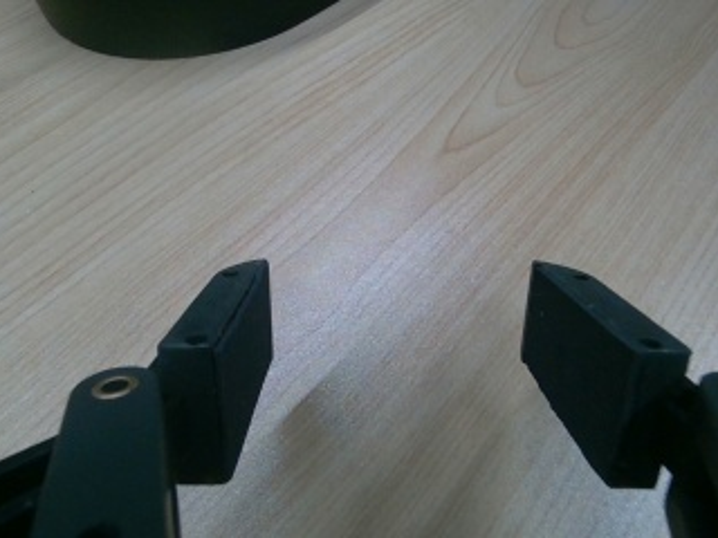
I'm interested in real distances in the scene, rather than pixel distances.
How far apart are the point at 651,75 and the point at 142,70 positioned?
0.644 feet

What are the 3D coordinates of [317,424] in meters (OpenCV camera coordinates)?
(-0.010, 0.037, 0.114)

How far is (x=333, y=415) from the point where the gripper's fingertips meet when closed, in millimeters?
31

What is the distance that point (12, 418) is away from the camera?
0.117 m

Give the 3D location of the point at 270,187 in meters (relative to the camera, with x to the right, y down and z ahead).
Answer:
(-0.029, -0.026, 0.156)

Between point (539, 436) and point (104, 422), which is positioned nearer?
point (104, 422)

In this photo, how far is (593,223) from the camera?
14.5 cm

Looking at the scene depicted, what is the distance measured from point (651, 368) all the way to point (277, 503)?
0.079 m

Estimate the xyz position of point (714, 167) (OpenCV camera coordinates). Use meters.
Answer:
(0.113, -0.032, 0.155)

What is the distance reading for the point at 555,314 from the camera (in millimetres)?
88

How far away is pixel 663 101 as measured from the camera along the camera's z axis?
173mm

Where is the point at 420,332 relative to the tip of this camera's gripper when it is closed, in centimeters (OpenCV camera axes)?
(0.8, 0.9, 1.3)

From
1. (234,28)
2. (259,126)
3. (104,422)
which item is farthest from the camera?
(234,28)

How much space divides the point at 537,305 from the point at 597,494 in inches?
1.83

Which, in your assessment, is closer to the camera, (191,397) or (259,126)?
(191,397)

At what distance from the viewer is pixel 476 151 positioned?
162 millimetres

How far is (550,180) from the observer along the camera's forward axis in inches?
6.08

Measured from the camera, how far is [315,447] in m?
0.112

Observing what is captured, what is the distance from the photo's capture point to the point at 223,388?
0.071 metres

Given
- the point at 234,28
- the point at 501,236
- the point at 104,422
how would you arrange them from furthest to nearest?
1. the point at 234,28
2. the point at 501,236
3. the point at 104,422

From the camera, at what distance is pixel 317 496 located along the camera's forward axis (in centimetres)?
10.6

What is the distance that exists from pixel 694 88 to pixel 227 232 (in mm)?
172

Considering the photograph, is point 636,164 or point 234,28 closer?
point 636,164

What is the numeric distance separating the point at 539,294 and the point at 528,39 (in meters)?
0.146

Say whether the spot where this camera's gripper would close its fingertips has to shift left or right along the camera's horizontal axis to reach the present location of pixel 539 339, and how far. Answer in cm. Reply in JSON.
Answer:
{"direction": "right", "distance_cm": 2.6}

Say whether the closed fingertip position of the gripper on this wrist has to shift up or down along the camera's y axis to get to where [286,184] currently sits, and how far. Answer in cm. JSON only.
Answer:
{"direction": "up", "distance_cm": 3.5}

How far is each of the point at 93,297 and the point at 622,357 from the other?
5.12 inches
